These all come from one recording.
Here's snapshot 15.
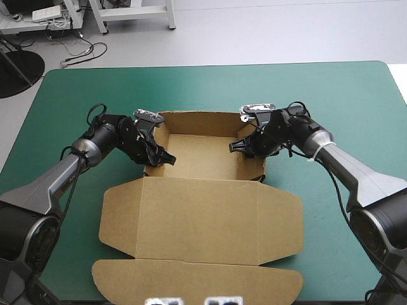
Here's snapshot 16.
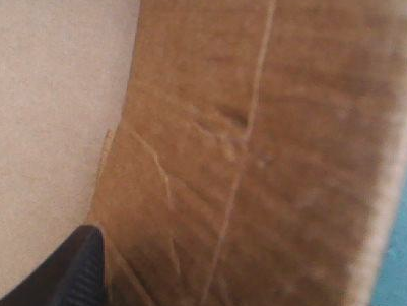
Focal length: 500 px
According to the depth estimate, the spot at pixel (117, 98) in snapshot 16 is 0.166 metres from the camera.
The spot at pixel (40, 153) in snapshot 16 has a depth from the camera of 0.170 metres.
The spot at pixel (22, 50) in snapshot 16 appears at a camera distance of 0.168 metres.
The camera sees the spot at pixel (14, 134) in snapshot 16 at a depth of 0.171 metres.
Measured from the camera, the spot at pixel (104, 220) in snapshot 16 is 0.142 metres away.
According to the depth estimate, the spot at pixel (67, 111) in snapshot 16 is 0.168 metres from the camera.
